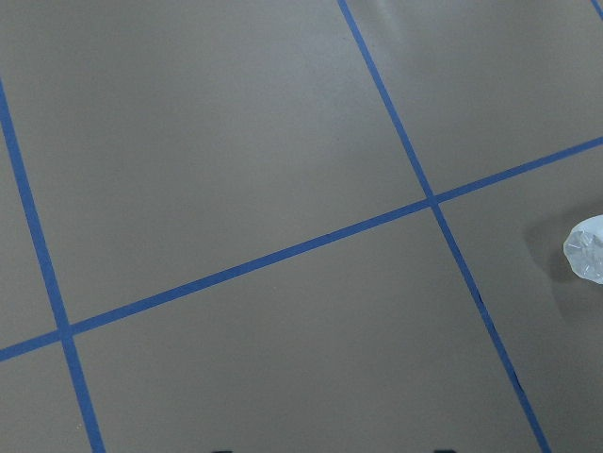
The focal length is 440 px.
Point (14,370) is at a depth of 382 millimetres.
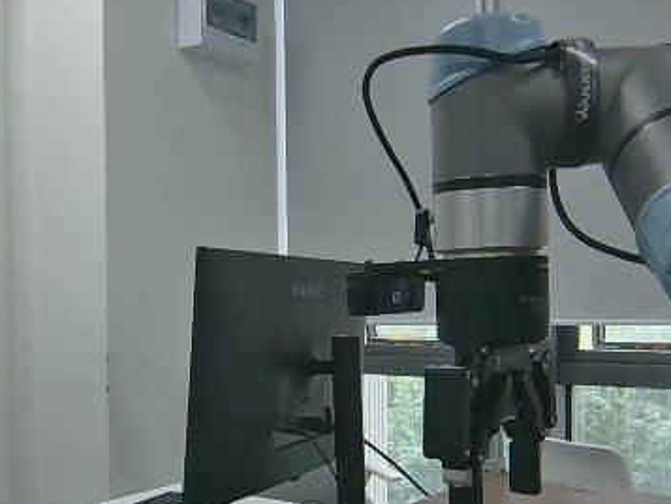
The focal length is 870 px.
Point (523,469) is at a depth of 603 millimetres.
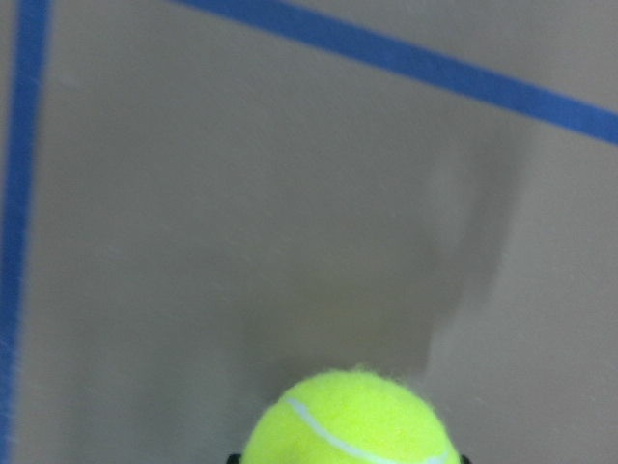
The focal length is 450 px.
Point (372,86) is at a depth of 149 millimetres.
